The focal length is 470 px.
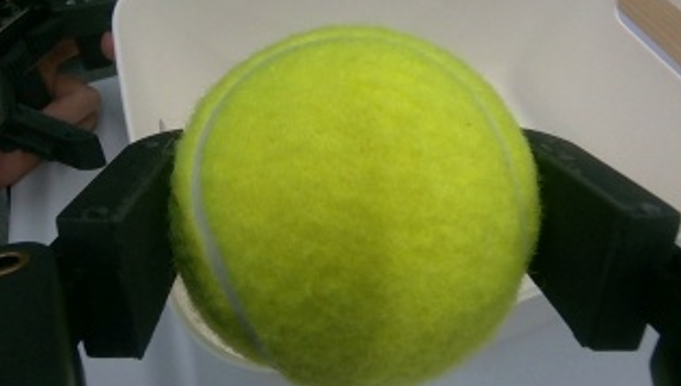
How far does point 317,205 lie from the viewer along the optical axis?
0.072 meters

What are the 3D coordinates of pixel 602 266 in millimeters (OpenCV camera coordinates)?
(41, 11, 77)

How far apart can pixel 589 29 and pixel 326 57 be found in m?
0.272

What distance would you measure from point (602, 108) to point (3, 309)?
1.045ft

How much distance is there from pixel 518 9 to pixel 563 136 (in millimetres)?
88

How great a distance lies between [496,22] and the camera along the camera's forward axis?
308 millimetres

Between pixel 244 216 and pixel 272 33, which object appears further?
pixel 272 33

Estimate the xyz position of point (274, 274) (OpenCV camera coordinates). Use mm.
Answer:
(-11, 13, 75)

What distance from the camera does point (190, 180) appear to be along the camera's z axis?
0.079 m

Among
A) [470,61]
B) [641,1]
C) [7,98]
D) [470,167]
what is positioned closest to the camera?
[470,167]

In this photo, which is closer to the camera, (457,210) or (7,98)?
(457,210)

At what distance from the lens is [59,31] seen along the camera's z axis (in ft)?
0.824

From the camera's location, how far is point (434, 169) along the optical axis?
75 millimetres

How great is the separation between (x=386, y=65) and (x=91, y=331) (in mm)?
64

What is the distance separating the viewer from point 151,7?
0.646 feet

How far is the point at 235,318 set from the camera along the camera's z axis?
0.078 m

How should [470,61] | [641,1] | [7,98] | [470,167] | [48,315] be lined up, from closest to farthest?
[48,315], [470,167], [7,98], [641,1], [470,61]

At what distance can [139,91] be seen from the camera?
177 mm

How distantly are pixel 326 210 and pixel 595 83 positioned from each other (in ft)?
0.925

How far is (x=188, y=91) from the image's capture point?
23.1 centimetres

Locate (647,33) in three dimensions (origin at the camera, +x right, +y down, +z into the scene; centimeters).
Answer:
(16.7, -8.7, 26.0)

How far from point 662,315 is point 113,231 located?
0.083 metres
